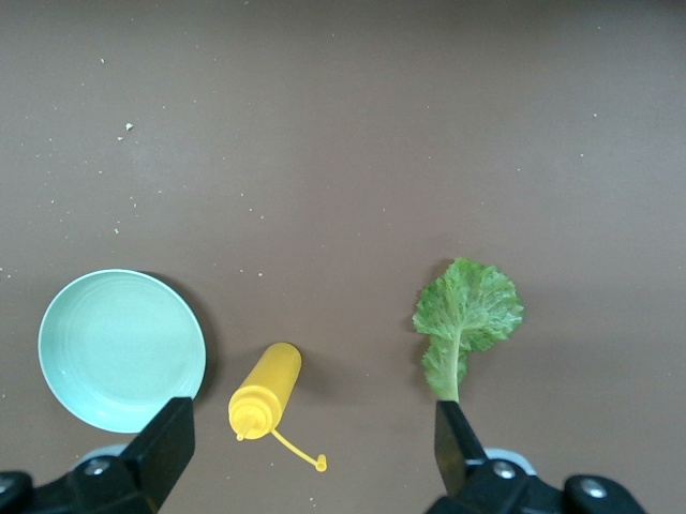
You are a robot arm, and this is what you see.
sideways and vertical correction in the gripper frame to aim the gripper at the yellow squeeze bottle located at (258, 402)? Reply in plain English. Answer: The in-plane displacement from the gripper axis to the yellow squeeze bottle located at (258, 402) amounts to 6.2 centimeters left and 8.5 centimeters down.
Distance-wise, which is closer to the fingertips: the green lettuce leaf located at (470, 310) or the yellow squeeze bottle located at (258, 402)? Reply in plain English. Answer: Out of the green lettuce leaf located at (470, 310) and the yellow squeeze bottle located at (258, 402), the TCP is closer to the yellow squeeze bottle.
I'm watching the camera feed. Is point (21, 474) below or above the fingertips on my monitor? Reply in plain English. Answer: In the image, point (21, 474) is below the fingertips.
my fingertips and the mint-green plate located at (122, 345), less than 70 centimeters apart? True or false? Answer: True.
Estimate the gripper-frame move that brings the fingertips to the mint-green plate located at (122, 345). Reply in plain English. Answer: The TCP reaches the mint-green plate located at (122, 345) after a tool-frame translation of 25.8 centimeters left, 8.4 centimeters down and 33.3 centimeters forward.
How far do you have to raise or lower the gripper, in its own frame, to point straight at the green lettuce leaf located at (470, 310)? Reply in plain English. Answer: For the arm to point straight at the green lettuce leaf located at (470, 310), its up/down shift in the gripper's own frame is 3.4 centimeters down.
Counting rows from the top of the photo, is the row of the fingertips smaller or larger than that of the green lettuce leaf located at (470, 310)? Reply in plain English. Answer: The row number is larger for the fingertips.
